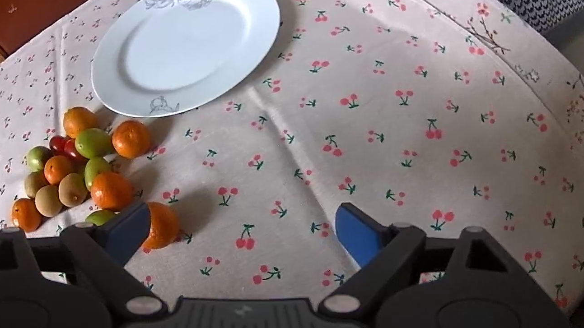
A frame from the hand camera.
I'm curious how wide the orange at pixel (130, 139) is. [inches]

1.3 inches

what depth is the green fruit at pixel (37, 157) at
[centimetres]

28.0 centimetres

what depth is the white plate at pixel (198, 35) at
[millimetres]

336 millimetres

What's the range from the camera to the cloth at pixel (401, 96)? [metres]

0.239 metres

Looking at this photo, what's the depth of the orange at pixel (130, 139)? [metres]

0.260 metres

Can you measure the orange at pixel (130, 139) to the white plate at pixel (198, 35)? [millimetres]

137 millimetres

